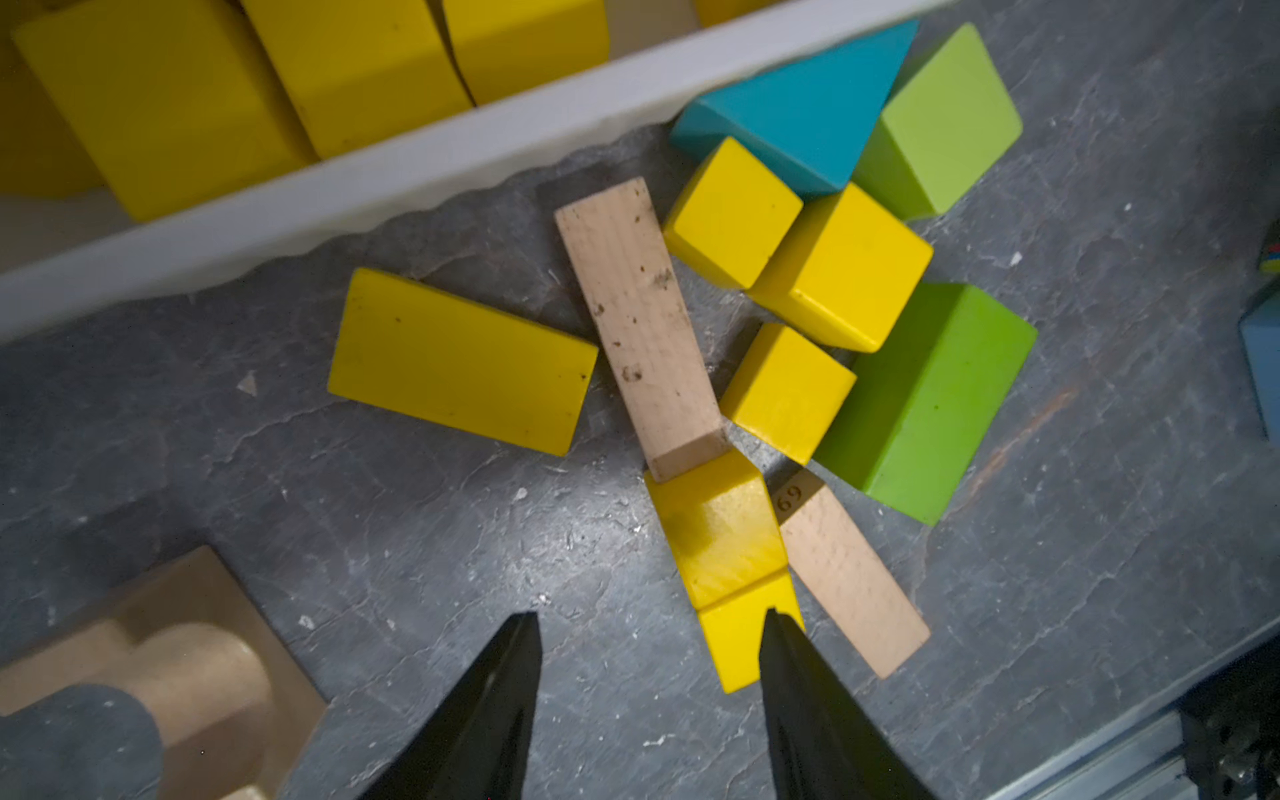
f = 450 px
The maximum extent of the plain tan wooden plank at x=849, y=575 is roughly 3.0 inches.
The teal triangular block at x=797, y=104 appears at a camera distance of 3.9 inches.
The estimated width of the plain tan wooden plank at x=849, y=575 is 1.0 inches.
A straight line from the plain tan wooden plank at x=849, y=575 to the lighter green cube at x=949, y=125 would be 4.9 inches long.
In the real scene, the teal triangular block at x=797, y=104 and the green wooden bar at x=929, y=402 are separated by 3.2 inches, point to point.
